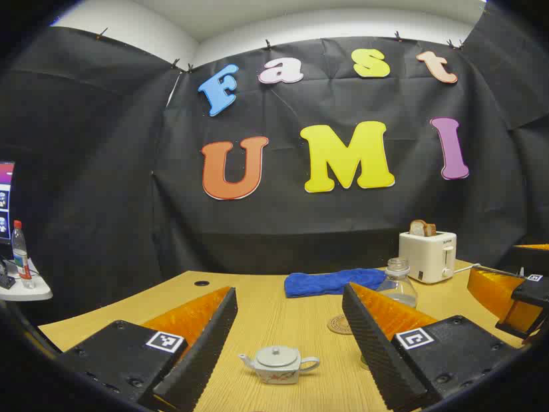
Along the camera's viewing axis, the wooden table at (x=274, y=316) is 444 mm out.
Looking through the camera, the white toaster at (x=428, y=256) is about 459 mm away.
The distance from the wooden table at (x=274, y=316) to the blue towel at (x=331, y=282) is 231 mm.
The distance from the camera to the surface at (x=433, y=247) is 451 mm.
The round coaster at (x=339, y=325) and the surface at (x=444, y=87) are 1182 mm apart.
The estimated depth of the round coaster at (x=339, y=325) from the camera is 364 mm.
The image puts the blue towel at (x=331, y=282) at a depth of 594 mm.
